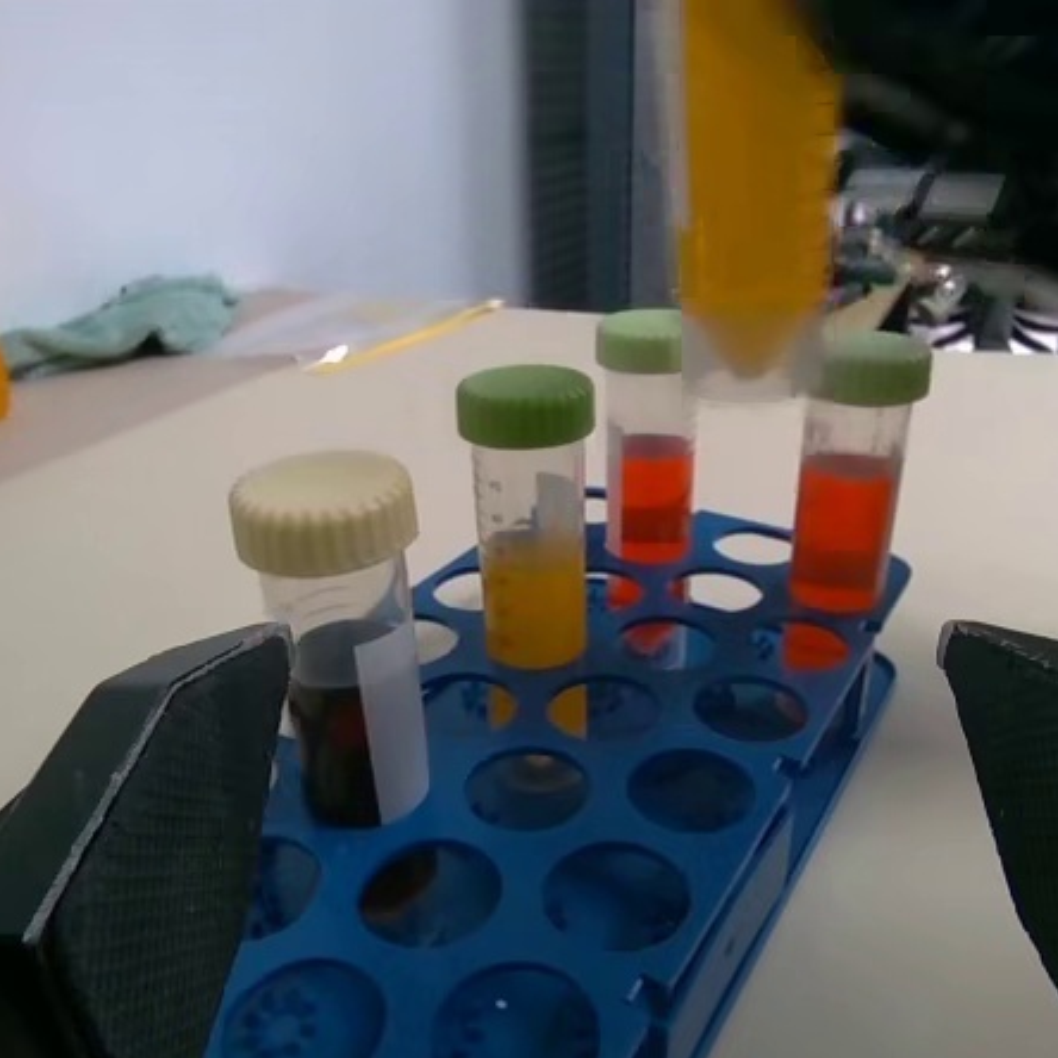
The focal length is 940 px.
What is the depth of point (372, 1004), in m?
0.16
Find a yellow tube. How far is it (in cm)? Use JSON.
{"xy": [754, 170], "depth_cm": 16.0}
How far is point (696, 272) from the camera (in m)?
0.17
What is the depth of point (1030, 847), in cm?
8.4
